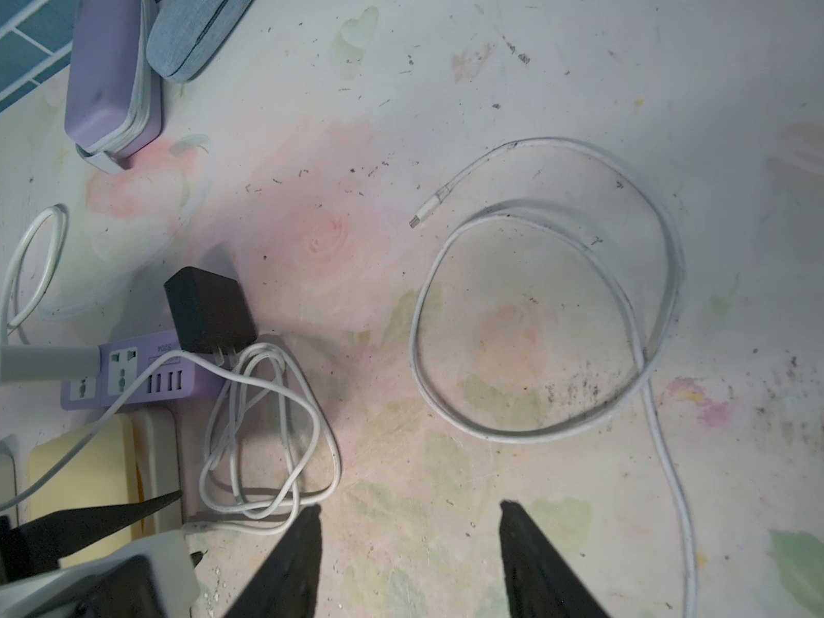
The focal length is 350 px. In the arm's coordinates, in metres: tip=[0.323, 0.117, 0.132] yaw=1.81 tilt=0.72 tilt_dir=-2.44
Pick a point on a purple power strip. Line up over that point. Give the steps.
Purple power strip: pixel (179, 380)
Where the gripper would land: (479, 446)
Gap right in the image ≈ -0.216 m
Gap up in the image ≈ 0.035 m
Image right, in the arm's axes = (cos(yaw), sin(yaw)) = (cos(1.81), sin(1.81)) = (-0.237, 0.972)
Image up, in the arm's axes = (-sin(yaw), cos(yaw)) = (-0.972, -0.237)
Move = gap right × image right + gap up × image up = -0.216 × (-0.237, 0.972) + 0.035 × (-0.972, -0.237) = (0.017, -0.218) m
Goal = tip + move = (0.323, 0.117) + (0.017, -0.218) = (0.340, -0.101) m
Length of the move = √(0.017² + (-0.218)²) = 0.219 m
Lined up before the move (within 0.02 m)? 0.219 ≥ 0.02, so no
